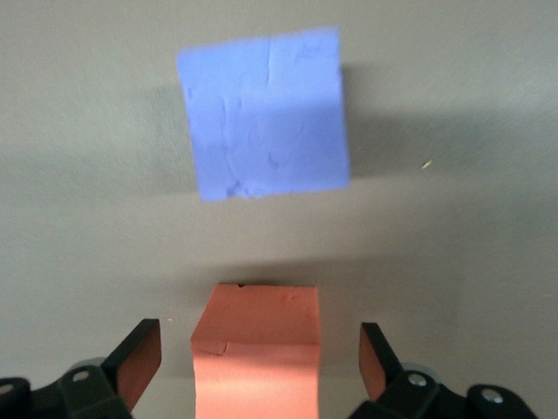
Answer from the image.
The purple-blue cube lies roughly 113 millimetres from the fingertips.
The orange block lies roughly 7 millimetres from the fingertips.
